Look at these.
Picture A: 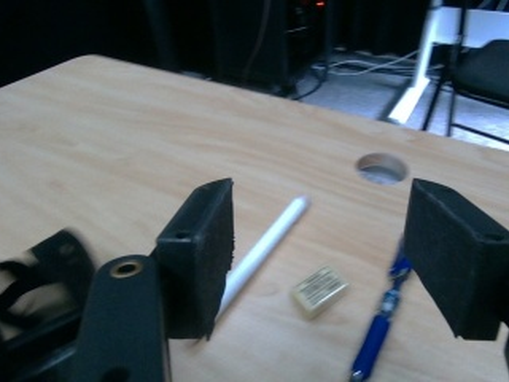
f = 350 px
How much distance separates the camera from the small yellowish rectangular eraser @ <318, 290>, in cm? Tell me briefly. Its depth is about 22.7 cm.
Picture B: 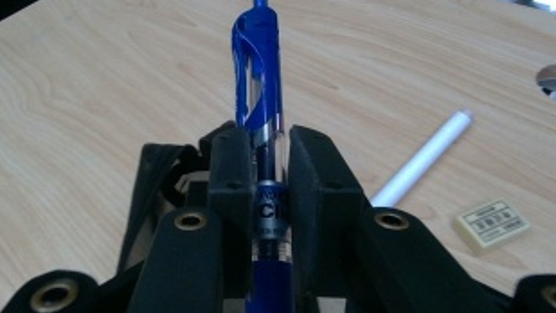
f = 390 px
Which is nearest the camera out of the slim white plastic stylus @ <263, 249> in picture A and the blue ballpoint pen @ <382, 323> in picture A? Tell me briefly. That would be the blue ballpoint pen.
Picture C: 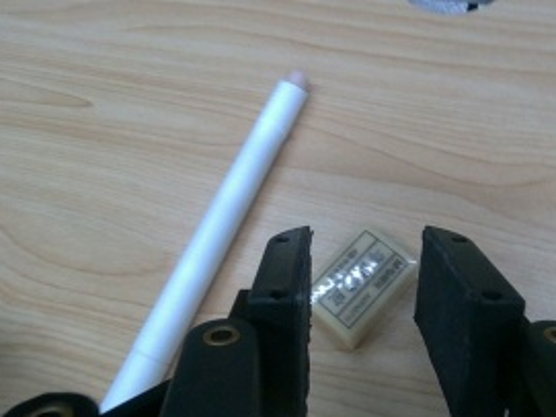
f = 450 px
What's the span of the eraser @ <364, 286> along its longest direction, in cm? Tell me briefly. around 3.3 cm
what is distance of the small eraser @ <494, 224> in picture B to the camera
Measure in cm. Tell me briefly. The camera is 22.3 cm from the small eraser @ <494, 224> in picture B.
